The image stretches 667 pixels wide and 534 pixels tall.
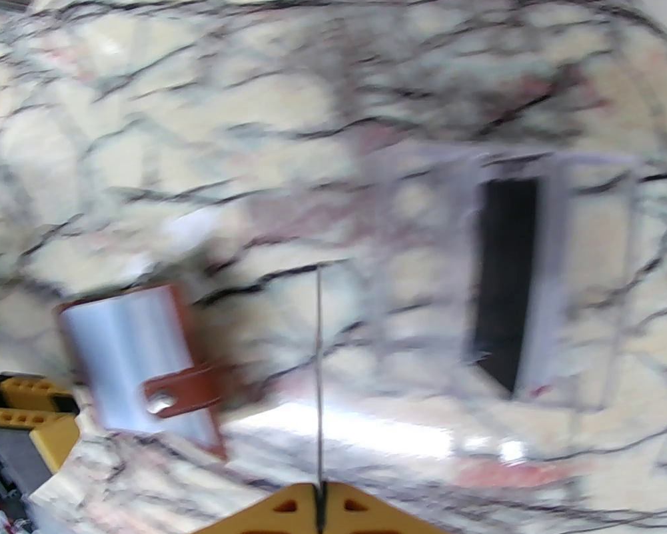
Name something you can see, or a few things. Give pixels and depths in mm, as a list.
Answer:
- card (318,367): 242 mm

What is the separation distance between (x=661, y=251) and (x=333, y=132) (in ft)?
0.633

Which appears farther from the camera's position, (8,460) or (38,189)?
(38,189)

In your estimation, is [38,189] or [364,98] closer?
[364,98]

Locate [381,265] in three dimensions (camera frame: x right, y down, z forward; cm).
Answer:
(2.5, -0.1, 23.0)

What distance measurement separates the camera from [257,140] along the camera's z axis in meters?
0.238

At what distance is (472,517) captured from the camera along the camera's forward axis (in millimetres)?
236

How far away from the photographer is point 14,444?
20.2cm

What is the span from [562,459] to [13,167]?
1.490 ft

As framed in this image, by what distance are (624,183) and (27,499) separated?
0.613 meters

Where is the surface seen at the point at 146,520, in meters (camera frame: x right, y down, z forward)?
(-0.155, 0.216, 0.304)

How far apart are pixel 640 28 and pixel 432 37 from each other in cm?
12.8

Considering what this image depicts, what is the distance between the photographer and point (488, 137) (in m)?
0.208

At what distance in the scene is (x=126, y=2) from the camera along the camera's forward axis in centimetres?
24.9

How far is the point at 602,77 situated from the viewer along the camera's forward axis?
188 mm

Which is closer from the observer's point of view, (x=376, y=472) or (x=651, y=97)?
(x=651, y=97)

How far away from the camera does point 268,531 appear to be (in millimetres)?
66

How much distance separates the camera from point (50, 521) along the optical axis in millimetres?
352
